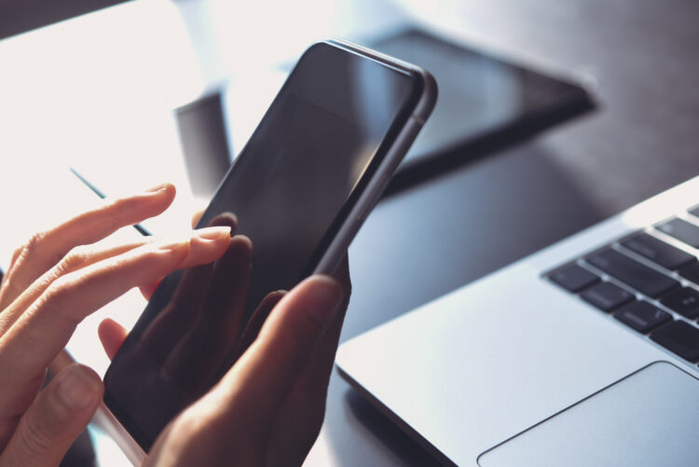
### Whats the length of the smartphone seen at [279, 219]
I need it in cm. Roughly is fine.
approx. 15 cm

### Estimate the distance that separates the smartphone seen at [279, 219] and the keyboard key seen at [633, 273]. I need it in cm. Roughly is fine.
approx. 13 cm

